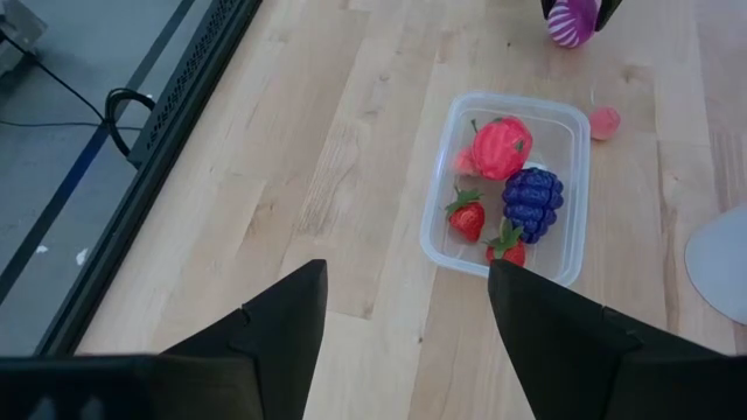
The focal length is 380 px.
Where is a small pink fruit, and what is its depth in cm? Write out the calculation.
Position in the image: (605, 117)
Edges: (605, 107), (605, 139)
Size in pixels = 139 - 107 = 32 px
Physical size ~ 3.0 cm
Depth = focal length * physical size / size in pixels = 380 * 3.0 / 32 = 35.6 cm
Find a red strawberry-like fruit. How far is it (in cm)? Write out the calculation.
Position in the image: (465, 211)
Edges: (459, 231), (474, 189)
Size in pixels = sqrt((474 - 459)**2 + (231 - 189)**2) = 45 px
Physical size ~ 4.1 cm
Depth = focal length * physical size / size in pixels = 380 * 4.1 / 45 = 34.6 cm
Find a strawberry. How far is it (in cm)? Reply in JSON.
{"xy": [504, 246], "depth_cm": 31.6}
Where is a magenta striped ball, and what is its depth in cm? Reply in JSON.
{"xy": [572, 30], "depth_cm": 40.6}
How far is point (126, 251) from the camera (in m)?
0.374
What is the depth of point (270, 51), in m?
0.475
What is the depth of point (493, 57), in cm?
43.8
